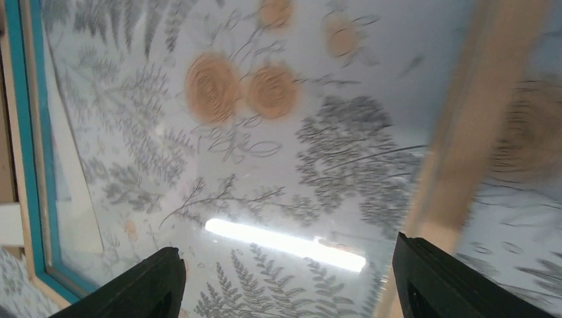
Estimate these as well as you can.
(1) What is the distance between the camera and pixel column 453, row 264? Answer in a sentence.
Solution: It's about 7 centimeters away.
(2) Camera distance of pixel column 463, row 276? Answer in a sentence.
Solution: Its depth is about 6 centimeters.
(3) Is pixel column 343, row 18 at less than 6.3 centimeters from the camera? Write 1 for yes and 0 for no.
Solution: 0
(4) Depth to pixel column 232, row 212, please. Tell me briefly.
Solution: Roughly 18 centimeters.
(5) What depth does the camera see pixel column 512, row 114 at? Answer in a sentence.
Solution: I'd say 11 centimeters.
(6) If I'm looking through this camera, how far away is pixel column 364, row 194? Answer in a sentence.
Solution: The camera is 14 centimeters from pixel column 364, row 194.
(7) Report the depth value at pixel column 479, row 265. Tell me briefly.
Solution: 12 centimeters from the camera.
